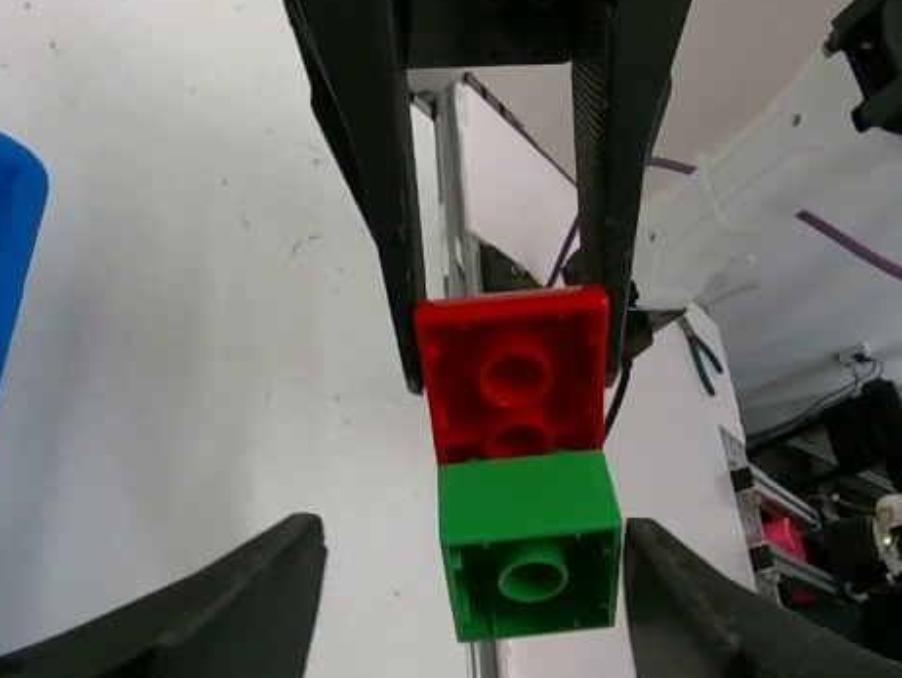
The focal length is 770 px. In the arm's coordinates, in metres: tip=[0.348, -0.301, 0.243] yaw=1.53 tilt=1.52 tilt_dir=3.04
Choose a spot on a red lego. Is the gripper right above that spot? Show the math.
Red lego: pixel (514, 360)
Where the gripper would land: (469, 533)
Offset right in the image: about -0.019 m (measured parallel to the ground, though from here the point appears right of the landing spot)
Offset up in the image: about 0.016 m
Image right, in the arm's axes = (cos(yaw), sin(yaw)) = (cos(1.53), sin(1.53)) = (0.041, 0.999)
Image up, in the arm's axes = (-sin(yaw), cos(yaw)) = (-0.999, 0.041)
Move = offset right * image right + offset up * image up = -0.019 * (0.041, 0.999) + 0.016 * (-0.999, 0.041) = (-0.017, -0.018) m
Target = tip + move = (0.348, -0.301) + (-0.017, -0.018) = (0.331, -0.319) m
Distance to move = sqrt((-0.017)^2 + (-0.018)^2) = 0.025 m
Lined up (within 0.02 m)? 0.025 >= 0.02, so no
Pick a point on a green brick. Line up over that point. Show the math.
Green brick: pixel (532, 526)
Where the gripper would land: (469, 533)
Offset right in the image: about -0.006 m (measured parallel to the ground, though from here the point appears right of the landing spot)
Offset up in the image: about -0.008 m
Image right, in the arm's axes = (cos(yaw), sin(yaw)) = (cos(1.53), sin(1.53)) = (0.041, 0.999)
Image up, in the arm's axes = (-sin(yaw), cos(yaw)) = (-0.999, 0.041)
Move = offset right * image right + offset up * image up = -0.006 * (0.041, 0.999) + (-0.008) * (-0.999, 0.041) = (0.008, -0.006) m
Target = tip + move = (0.348, -0.301) + (0.008, -0.006) = (0.356, -0.307) m
Distance to move = sqrt(0.008^2 + (-0.006)^2) = 0.010 m
Lined up already (within 0.02 m)? 0.010 < 0.02, so yes
